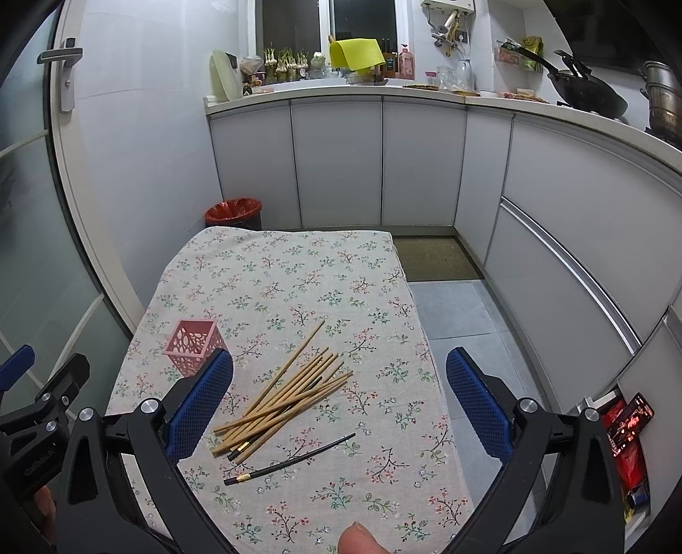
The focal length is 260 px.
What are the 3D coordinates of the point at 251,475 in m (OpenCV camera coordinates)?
(-0.119, 0.262, 0.261)

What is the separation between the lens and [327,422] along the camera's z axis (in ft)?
1.102

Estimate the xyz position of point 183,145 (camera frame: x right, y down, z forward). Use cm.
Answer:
(-62.6, -52.4, 80.5)

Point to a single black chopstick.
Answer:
[273,468]

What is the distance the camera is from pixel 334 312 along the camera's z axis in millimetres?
520

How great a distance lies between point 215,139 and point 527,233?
1349 millimetres

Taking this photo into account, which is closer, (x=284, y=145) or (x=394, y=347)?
(x=394, y=347)

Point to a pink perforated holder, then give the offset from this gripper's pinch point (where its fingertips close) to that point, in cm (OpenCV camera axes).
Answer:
[193,345], offset (-26.2, 8.3, 27.4)

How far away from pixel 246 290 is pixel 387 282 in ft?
1.058

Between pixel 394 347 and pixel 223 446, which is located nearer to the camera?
pixel 223 446

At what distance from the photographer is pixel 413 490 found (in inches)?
9.49

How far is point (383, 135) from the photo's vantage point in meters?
1.039

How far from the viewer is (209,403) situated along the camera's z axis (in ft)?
0.283

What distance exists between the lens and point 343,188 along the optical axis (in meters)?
1.197

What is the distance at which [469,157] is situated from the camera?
3.314 ft

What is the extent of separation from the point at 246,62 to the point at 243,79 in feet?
0.384

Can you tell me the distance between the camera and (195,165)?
0.919 meters

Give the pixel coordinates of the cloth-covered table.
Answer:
[299, 277]

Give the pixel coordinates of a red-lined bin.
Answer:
(234, 214)

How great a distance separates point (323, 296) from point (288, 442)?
1.032 ft

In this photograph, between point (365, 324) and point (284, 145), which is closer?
point (365, 324)
